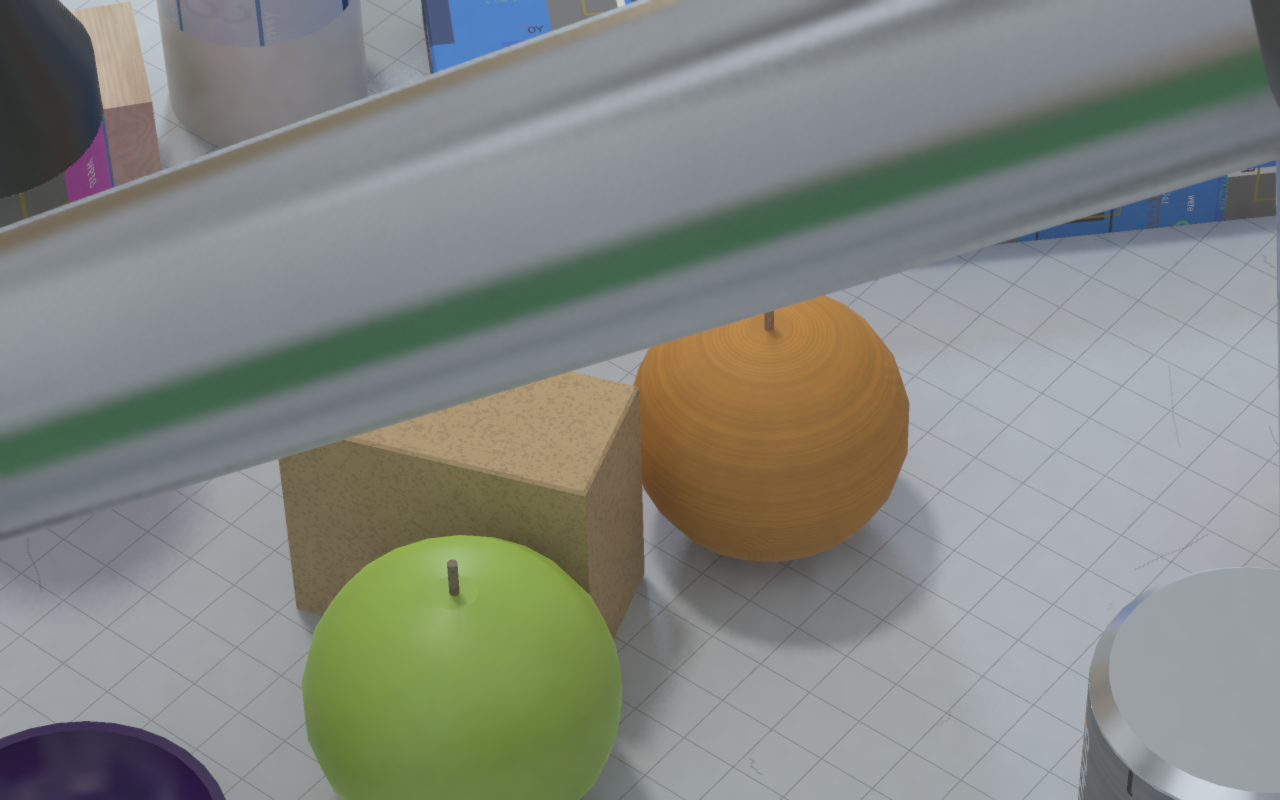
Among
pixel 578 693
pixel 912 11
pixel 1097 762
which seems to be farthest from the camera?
pixel 578 693

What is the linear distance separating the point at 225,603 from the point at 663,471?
12.3 cm

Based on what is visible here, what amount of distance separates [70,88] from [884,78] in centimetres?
49.2

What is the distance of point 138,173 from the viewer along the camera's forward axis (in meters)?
1.113

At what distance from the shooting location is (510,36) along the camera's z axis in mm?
1154

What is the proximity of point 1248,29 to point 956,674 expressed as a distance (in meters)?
0.520

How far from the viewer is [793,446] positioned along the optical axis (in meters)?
0.983

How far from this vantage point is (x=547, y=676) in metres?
0.920

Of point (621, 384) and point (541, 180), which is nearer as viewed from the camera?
point (541, 180)

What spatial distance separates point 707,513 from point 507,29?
0.220 meters

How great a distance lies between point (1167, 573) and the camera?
1.024 m

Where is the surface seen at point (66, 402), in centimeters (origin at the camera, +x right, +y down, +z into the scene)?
(-8.8, 0.0, 59.6)

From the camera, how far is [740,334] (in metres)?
0.994

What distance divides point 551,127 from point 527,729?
38.7 cm

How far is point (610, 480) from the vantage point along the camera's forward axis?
97.1 cm

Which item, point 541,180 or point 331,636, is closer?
point 541,180

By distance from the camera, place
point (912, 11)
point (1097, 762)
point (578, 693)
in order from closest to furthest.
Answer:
point (912, 11) → point (1097, 762) → point (578, 693)

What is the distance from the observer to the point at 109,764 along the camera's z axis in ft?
3.173

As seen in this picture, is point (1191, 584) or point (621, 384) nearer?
point (1191, 584)

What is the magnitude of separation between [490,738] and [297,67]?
0.290 metres

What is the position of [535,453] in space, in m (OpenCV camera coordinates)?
(-0.026, 0.013, 0.961)

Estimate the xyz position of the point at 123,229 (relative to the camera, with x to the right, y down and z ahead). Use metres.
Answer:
(-0.079, -0.026, 0.591)

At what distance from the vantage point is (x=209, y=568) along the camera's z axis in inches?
40.63
